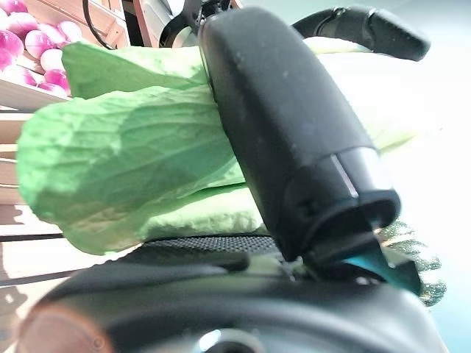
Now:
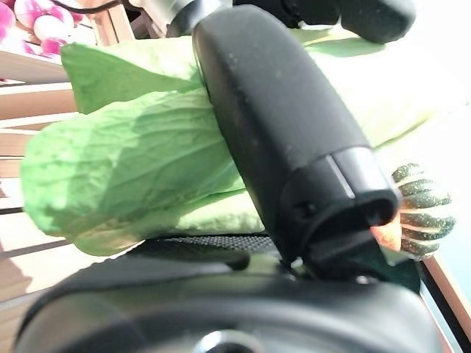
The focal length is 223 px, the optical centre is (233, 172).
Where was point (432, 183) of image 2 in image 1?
[420, 245]
